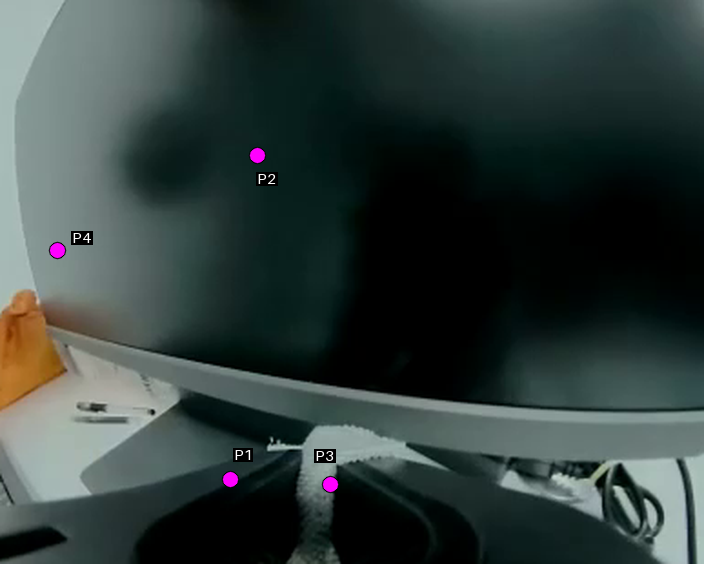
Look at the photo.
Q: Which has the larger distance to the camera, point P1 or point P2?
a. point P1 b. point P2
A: b
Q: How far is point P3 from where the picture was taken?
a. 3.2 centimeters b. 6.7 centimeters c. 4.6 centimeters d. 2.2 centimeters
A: b
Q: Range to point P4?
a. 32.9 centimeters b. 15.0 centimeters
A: b
